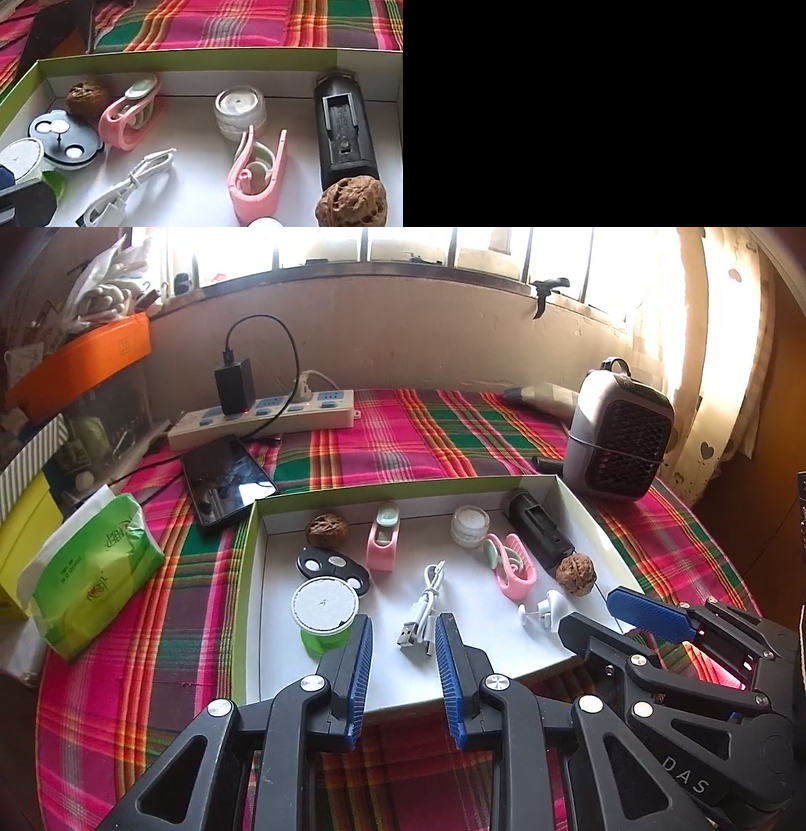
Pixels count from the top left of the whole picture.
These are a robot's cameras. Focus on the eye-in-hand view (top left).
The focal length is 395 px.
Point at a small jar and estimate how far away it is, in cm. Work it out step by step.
Position in the image: (239, 108)
Endpoints: (215, 119), (265, 108)
Apparent span = sqrt((265 - 215)^2 + (119 - 108)^2) = 51 px
True span: about 2.6 cm
Distance from the camera = focal length * true span / apparent span = 395 * 2.6 / 51 = 20.1 cm
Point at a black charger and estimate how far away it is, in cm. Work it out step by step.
Position in the image: (344, 128)
Endpoints: (317, 132), (367, 122)
Apparent span = sqrt((367 - 317)^2 + (132 - 122)^2) = 51 px
True span: about 2.5 cm
Distance from the camera = focal length * true span / apparent span = 395 * 2.5 / 51 = 19.4 cm
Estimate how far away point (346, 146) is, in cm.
17.3
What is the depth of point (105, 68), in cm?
23.7
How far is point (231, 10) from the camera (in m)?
0.327
